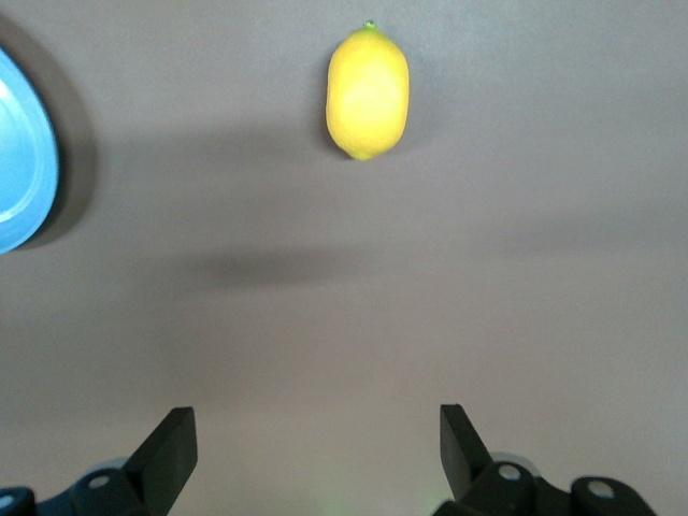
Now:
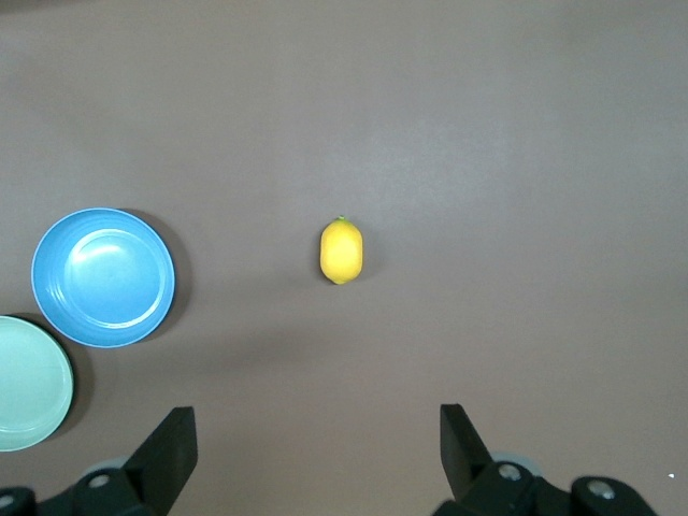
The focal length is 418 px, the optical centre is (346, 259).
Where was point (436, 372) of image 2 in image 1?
[500, 304]
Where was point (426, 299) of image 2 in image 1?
[503, 191]
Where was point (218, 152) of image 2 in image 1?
out of view
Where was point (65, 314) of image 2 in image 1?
out of view
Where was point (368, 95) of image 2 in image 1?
out of view
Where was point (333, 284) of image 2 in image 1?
[350, 159]
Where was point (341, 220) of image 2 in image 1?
[370, 31]
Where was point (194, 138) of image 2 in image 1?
out of view
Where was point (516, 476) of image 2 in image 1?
on the gripper
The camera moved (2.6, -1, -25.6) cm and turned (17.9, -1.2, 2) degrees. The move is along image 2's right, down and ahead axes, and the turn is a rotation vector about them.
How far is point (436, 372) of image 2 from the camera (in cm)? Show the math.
Match in image 1: (500, 304)
Lens distortion: small
Corrected for the turn = (500, 304) rotated by (-17.9, 1.2, -2) degrees = (528, 440)
Shift in x = 528 - 436 = 92 px
Pixels from centre = 528 - 346 = 182 px
Depth = (focal length × move right - pixels from centre × move ahead) / shift = (418 × 2.6 - 182 × (-25.6)) / 92 = (1086.8 - (-4659.2)) / 92 = 5746 / 92 = 62.5 cm
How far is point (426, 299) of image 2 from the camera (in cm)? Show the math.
Match in image 1: (503, 191)
Lens distortion: small
Corrected for the turn = (503, 191) rotated by (-17.9, 1.2, -2) degrees = (512, 317)
Shift in x = 512 - 426 = 86 px
Pixels from centre = 512 - 346 = 166 px
Depth = (focal length × move right - pixels from centre × move ahead) / shift = (418 × 2.6 - 166 × (-25.6)) / 86 = (1086.8 - (-4249.6)) / 86 = 5336.4 / 86 = 62.1 cm
